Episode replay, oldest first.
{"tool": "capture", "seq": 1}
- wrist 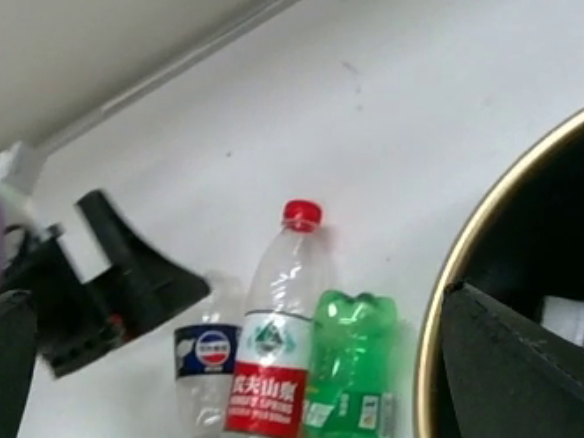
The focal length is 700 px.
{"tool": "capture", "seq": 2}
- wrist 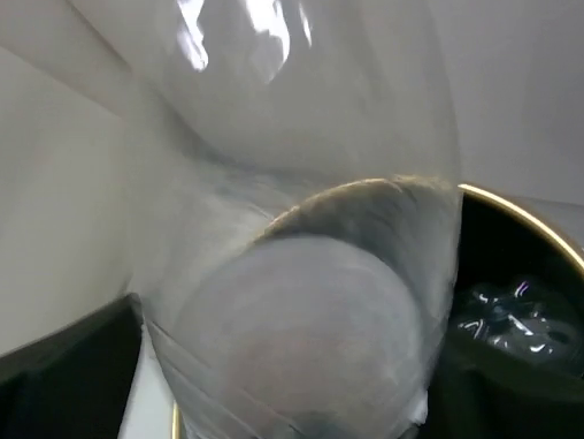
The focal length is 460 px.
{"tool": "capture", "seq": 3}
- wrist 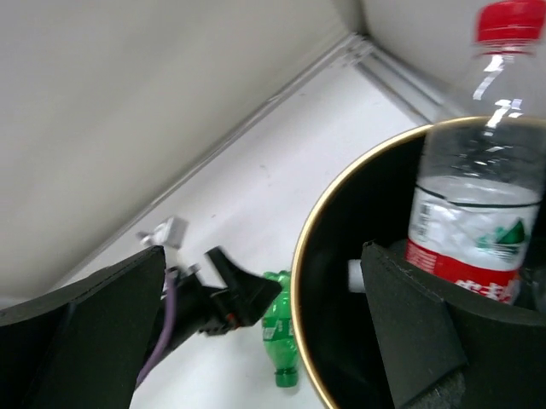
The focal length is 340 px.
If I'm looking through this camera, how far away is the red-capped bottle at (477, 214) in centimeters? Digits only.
17
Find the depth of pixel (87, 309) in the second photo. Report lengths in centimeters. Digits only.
74
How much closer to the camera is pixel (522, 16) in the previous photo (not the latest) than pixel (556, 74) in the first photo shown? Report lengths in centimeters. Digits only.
26
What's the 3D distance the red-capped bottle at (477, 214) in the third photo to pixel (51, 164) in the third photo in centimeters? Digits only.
78
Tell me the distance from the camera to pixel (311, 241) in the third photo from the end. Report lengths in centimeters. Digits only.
57
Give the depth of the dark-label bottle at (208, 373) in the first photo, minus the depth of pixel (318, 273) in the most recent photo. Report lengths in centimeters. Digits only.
27
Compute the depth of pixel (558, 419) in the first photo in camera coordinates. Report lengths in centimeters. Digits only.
9
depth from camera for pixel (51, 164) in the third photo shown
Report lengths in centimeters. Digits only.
70
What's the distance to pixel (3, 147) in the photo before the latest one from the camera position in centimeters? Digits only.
59
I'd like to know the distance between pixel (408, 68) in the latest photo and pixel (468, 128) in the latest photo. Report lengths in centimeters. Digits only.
51
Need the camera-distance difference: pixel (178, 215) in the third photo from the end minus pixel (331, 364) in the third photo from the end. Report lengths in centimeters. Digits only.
21
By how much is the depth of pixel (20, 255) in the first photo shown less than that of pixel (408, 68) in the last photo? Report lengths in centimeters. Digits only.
18
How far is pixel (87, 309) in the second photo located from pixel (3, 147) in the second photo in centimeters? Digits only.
29
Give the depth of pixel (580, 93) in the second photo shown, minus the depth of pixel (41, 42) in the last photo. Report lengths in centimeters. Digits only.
-22
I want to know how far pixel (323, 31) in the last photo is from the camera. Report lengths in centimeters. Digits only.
70
